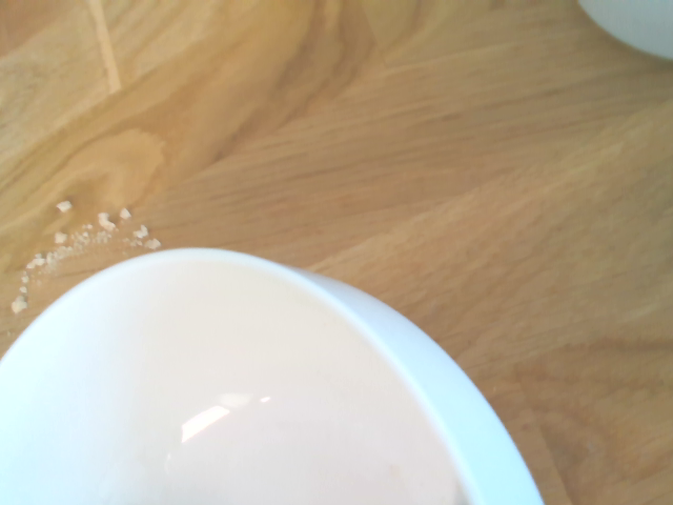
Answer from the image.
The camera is 17.8 cm above the work surface.
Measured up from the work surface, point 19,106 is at 0.0 cm.
